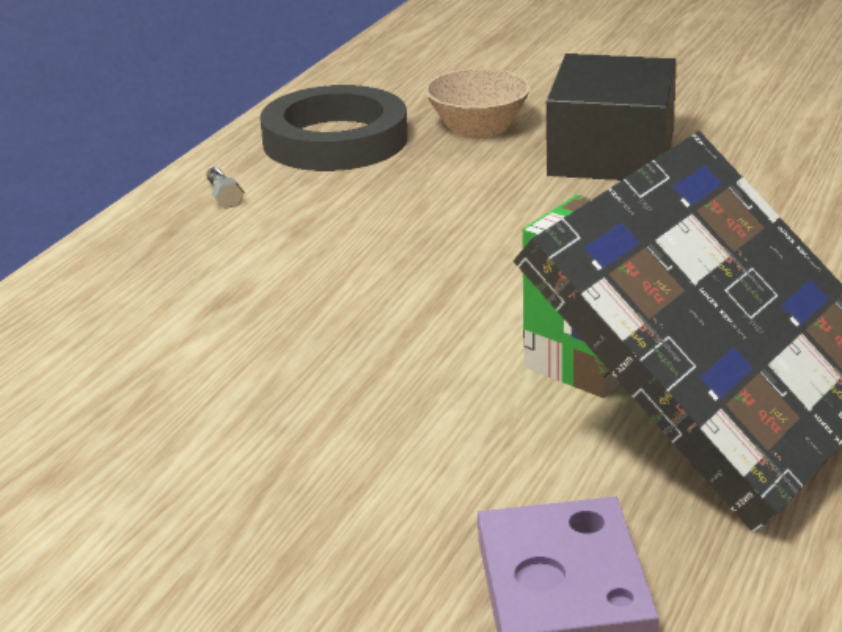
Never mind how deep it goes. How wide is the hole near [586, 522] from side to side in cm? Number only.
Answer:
1.7
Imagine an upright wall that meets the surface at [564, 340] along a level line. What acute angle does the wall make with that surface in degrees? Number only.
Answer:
0
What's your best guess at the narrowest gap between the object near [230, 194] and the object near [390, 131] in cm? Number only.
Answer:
5.0
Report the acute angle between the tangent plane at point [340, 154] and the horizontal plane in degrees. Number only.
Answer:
90
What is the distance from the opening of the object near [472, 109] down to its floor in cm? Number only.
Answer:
2.9
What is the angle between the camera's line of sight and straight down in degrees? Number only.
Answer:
59
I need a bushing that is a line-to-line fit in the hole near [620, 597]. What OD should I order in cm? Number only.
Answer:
1.2
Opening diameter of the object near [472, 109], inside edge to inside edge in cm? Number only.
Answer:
7.6
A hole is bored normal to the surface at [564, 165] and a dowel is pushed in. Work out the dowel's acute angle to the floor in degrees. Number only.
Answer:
0
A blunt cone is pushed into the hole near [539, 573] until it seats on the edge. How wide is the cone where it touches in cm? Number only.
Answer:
2.3
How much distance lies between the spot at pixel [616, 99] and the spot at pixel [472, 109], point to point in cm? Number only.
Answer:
12.1
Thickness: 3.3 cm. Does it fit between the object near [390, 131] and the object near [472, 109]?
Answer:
No
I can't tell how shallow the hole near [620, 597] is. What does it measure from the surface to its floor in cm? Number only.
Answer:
0.5
